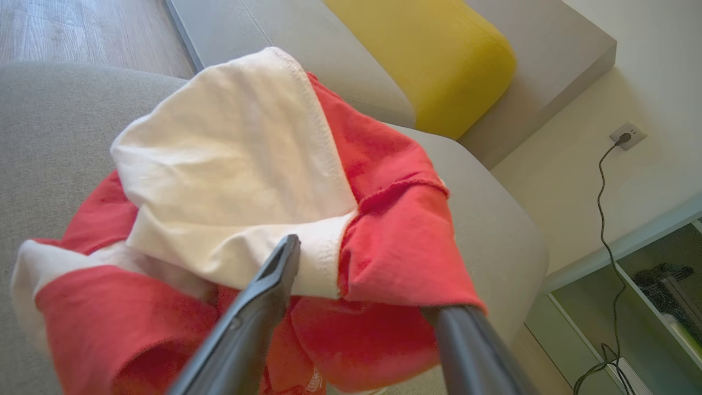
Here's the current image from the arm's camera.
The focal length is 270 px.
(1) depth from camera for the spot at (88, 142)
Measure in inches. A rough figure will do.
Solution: 8 inches
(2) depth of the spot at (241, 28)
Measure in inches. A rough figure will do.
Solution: 25 inches
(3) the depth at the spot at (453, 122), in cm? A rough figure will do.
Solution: 91 centimeters
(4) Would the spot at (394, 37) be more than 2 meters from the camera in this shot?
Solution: No
